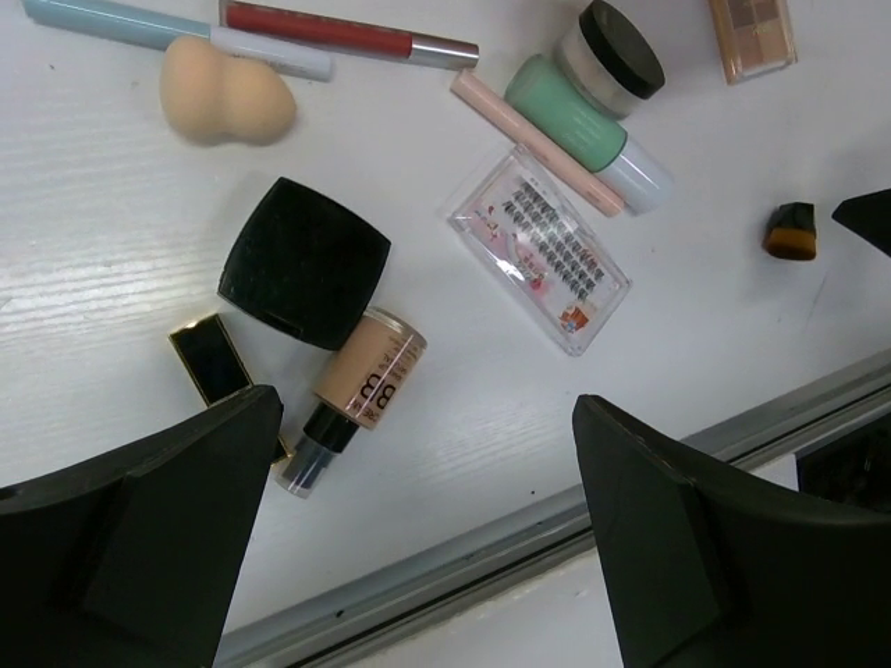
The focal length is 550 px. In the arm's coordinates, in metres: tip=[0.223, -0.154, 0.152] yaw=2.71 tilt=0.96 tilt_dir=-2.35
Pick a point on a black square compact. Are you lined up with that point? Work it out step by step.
Black square compact: pixel (304, 262)
Where the gripper would land if it went straight down: (322, 372)
Offset right in the picture ≈ -0.010 m
Offset up in the picture ≈ 0.052 m
Picture right, in the arm's axes = (cos(yaw), sin(yaw)) = (cos(2.71), sin(2.71)) = (-0.908, 0.418)
Picture up, in the arm's axes = (-sin(yaw), cos(yaw)) = (-0.418, -0.908)
Move = offset right * picture right + offset up * picture up = -0.010 * (-0.908, 0.418) + 0.052 * (-0.418, -0.908) = (-0.013, -0.051) m
Target = tip + move = (0.223, -0.154) + (-0.013, -0.051) = (0.210, -0.205) m
Distance to move = sqrt((-0.013)^2 + (-0.051)^2) = 0.053 m
Lined up (within 0.02 m)? 0.053 >= 0.02, so no
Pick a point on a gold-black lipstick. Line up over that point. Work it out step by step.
Gold-black lipstick: pixel (212, 361)
Where the gripper would land if it went straight down: (322, 372)
Offset right in the picture ≈ -0.049 m
Offset up in the picture ≈ 0.006 m
Picture right, in the arm's axes = (cos(yaw), sin(yaw)) = (cos(2.71), sin(2.71)) = (-0.908, 0.418)
Picture up, in the arm's axes = (-sin(yaw), cos(yaw)) = (-0.418, -0.908)
Move = offset right * picture right + offset up * picture up = -0.049 * (-0.908, 0.418) + 0.006 * (-0.418, -0.908) = (0.042, -0.026) m
Target = tip + move = (0.223, -0.154) + (0.042, -0.026) = (0.265, -0.180) m
Distance to move = sqrt(0.042^2 + (-0.026)^2) = 0.049 m
Lined up before the move (within 0.02 m)? 0.049 >= 0.02, so no
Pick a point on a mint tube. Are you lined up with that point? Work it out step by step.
Mint tube: pixel (572, 123)
Where the gripper would land if it went straight down: (322, 372)
Offset right in the picture ≈ 0.138 m
Offset up in the picture ≈ 0.138 m
Picture right, in the arm's axes = (cos(yaw), sin(yaw)) = (cos(2.71), sin(2.71)) = (-0.908, 0.418)
Picture up, in the arm's axes = (-sin(yaw), cos(yaw)) = (-0.418, -0.908)
Move = offset right * picture right + offset up * picture up = 0.138 * (-0.908, 0.418) + 0.138 * (-0.418, -0.908) = (-0.183, -0.068) m
Target = tip + move = (0.223, -0.154) + (-0.183, -0.068) = (0.040, -0.222) m
Distance to move = sqrt((-0.183)^2 + (-0.068)^2) = 0.195 m
Lined up (within 0.02 m)? 0.195 >= 0.02, so no
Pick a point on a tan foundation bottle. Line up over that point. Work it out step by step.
Tan foundation bottle: pixel (365, 384)
Where the gripper would land if it went straight down: (322, 372)
Offset right in the picture ≈ 0.016 m
Offset up in the picture ≈ -0.006 m
Picture right, in the arm's axes = (cos(yaw), sin(yaw)) = (cos(2.71), sin(2.71)) = (-0.908, 0.418)
Picture up, in the arm's axes = (-sin(yaw), cos(yaw)) = (-0.418, -0.908)
Move = offset right * picture right + offset up * picture up = 0.016 * (-0.908, 0.418) + (-0.006) * (-0.418, -0.908) = (-0.012, 0.012) m
Target = tip + move = (0.223, -0.154) + (-0.012, 0.012) = (0.211, -0.142) m
Distance to move = sqrt((-0.012)^2 + 0.012^2) = 0.017 m
Lined up before the move (within 0.02 m)? 0.017 < 0.02, so yes
